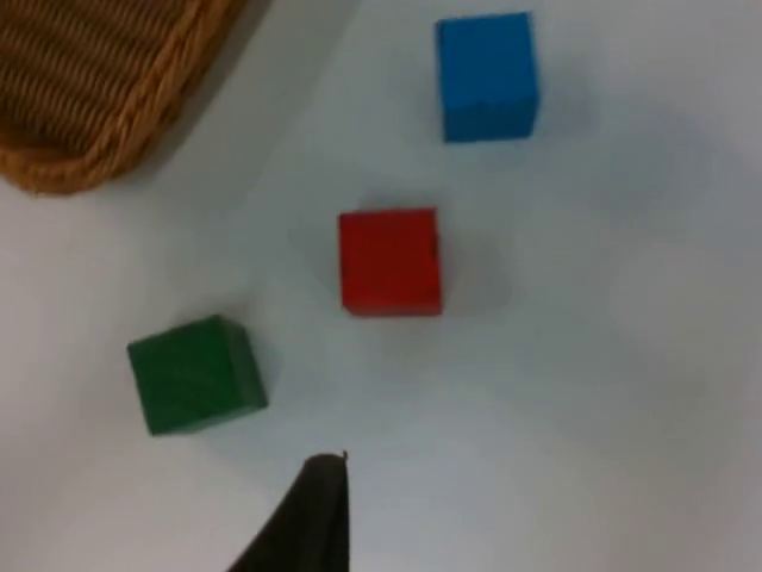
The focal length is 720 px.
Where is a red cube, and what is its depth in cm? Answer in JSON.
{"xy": [389, 247], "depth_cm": 35.8}
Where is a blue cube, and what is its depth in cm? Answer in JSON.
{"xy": [488, 74], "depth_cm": 36.9}
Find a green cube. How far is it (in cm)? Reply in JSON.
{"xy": [197, 374], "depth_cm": 35.6}
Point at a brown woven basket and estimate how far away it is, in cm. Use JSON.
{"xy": [99, 74], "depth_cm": 43.2}
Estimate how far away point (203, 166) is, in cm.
42.9
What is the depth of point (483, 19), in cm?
37.6
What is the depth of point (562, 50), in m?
0.421
